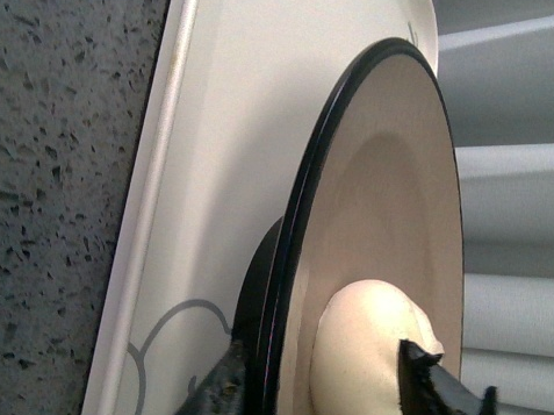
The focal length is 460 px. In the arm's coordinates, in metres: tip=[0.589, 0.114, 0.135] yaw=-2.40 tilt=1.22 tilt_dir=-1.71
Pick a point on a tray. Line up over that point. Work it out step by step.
Tray: at (256, 106)
Going straight down, the gripper lands at: (144, 343)
Offset right in the image: about 0.045 m
Offset up in the image: about 0.082 m
Image right, in the arm's axes = (cos(yaw), sin(yaw)) = (cos(-2.40), sin(-2.40)) = (-0.737, -0.675)
Image up, in the arm's axes = (-sin(yaw), cos(yaw)) = (0.675, -0.737)
Move = offset right * image right + offset up * image up = 0.045 * (-0.737, -0.675) + 0.082 * (0.675, -0.737) = (0.022, -0.091) m
Target = tip + move = (0.589, 0.114) + (0.022, -0.091) = (0.611, 0.023) m
Length of the move = sqrt(0.022^2 + (-0.091)^2) = 0.094 m
Lined up to begin with (within 0.02 m)? 0.094 >= 0.02, so no
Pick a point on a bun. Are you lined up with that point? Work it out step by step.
Bun: at (354, 374)
Going straight down, the gripper lands at: (144, 343)
Offset right in the image: about 0.048 m
Offset up in the image: about -0.010 m
Image right, in the arm's axes = (cos(yaw), sin(yaw)) = (cos(-2.40), sin(-2.40)) = (-0.737, -0.675)
Image up, in the arm's axes = (-sin(yaw), cos(yaw)) = (0.675, -0.737)
Move = offset right * image right + offset up * image up = 0.048 * (-0.737, -0.675) + (-0.010) * (0.675, -0.737) = (-0.042, -0.025) m
Target = tip + move = (0.589, 0.114) + (-0.042, -0.025) = (0.547, 0.089) m
Length of the move = sqrt((-0.042)^2 + (-0.025)^2) = 0.049 m
Lined up (within 0.02 m)? 0.049 >= 0.02, so no
